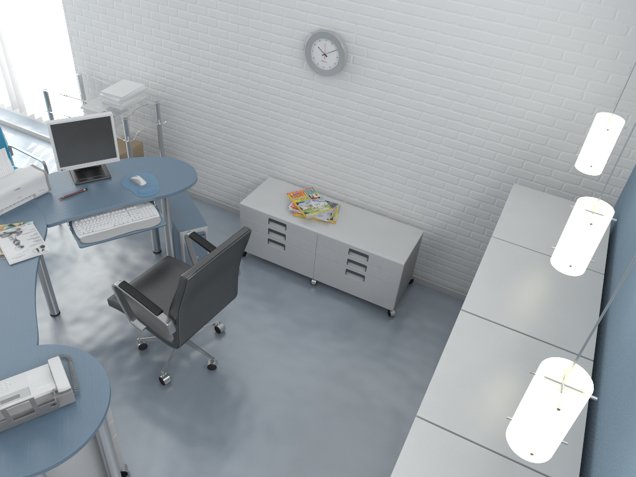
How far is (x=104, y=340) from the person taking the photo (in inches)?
135

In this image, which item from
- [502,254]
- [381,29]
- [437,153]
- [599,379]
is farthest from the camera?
[437,153]

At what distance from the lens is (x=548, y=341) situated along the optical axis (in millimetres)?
2156

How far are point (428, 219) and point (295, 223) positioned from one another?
917mm

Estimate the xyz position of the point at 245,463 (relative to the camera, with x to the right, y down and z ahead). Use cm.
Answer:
(-38, 117, 287)

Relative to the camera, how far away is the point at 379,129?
359cm

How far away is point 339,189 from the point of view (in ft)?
13.1

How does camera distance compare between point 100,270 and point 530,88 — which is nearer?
point 530,88

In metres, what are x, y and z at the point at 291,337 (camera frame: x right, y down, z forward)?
(-0.17, 0.64, 3.57)

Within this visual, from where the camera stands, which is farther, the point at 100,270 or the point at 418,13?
the point at 100,270

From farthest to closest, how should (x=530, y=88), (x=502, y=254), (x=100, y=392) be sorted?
(x=530, y=88), (x=502, y=254), (x=100, y=392)

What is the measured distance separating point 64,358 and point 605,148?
2522 millimetres

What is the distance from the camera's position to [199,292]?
2.81m

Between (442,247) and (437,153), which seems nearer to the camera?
(437,153)

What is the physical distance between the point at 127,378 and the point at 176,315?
0.74 m

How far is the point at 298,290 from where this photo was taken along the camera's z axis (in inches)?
154

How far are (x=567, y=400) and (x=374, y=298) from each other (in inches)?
101

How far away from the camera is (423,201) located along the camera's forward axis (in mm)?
3729

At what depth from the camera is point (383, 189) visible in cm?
382

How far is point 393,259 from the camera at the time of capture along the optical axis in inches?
139

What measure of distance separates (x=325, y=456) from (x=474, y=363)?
126 cm

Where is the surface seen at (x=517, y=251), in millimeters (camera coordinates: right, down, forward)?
(942, 60, 2598)

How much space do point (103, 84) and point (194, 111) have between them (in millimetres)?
797
